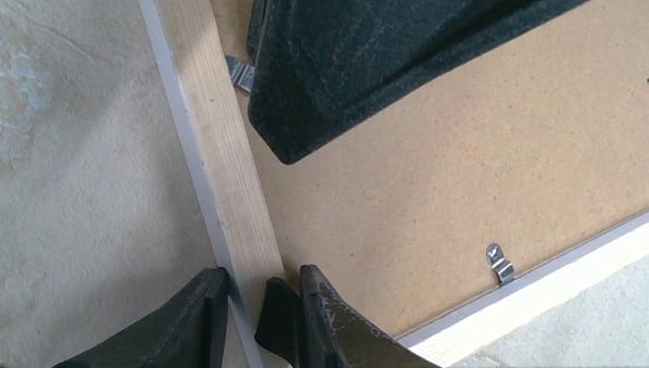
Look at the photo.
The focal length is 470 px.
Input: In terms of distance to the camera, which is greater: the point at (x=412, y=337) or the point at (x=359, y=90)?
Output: point at (x=412, y=337)
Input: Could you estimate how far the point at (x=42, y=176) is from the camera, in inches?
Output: 4.9
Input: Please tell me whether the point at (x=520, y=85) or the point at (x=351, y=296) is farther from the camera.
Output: point at (x=520, y=85)
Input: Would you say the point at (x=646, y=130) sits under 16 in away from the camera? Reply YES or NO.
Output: YES
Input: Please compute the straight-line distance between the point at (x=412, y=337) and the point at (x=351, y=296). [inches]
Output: 1.3
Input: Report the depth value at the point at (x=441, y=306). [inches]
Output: 7.4
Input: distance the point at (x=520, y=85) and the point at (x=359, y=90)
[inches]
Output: 5.6
